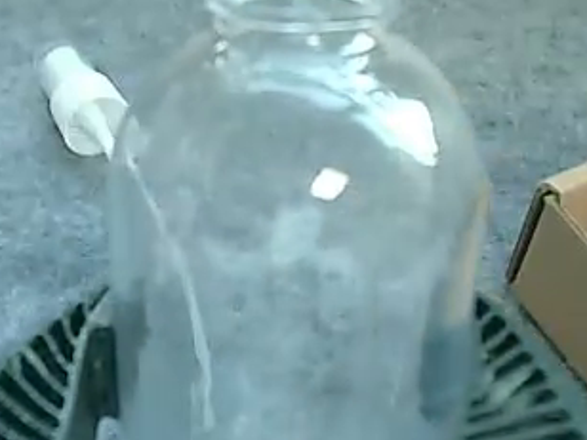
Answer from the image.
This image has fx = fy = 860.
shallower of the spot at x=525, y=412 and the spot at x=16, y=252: spot at x=525, y=412
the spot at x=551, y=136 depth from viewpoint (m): 0.287
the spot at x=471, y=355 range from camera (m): 0.112
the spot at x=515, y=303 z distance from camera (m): 0.241
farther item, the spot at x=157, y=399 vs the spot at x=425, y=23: spot at x=425, y=23
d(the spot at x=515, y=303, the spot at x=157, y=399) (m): 0.144
